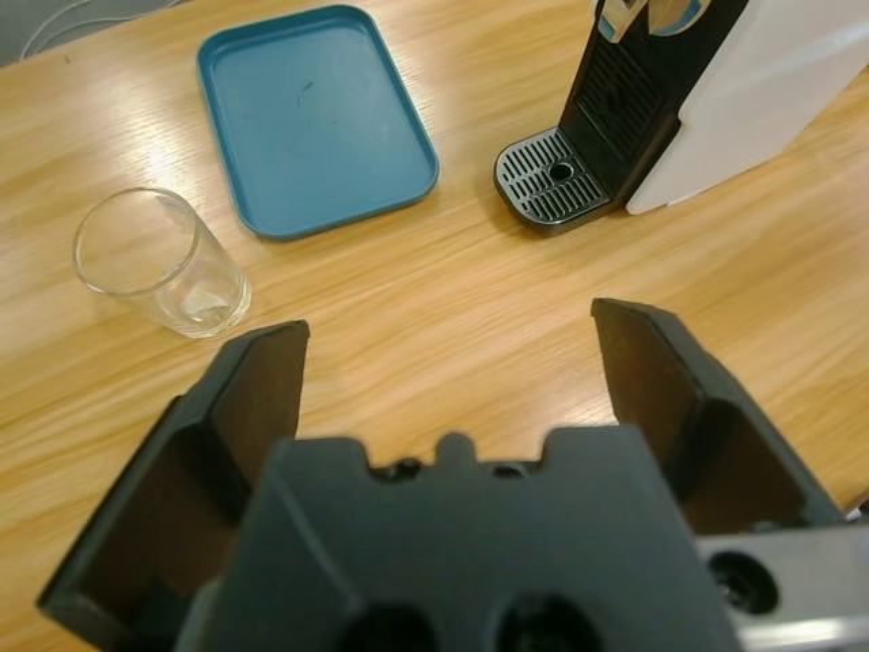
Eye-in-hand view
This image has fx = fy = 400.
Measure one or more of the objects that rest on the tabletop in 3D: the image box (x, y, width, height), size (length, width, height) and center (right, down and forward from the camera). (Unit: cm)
- clear drinking glass: [73, 187, 178, 151]; [8.2, 7.2, 8.1]; [-17.5, -3.8, 27.8] cm

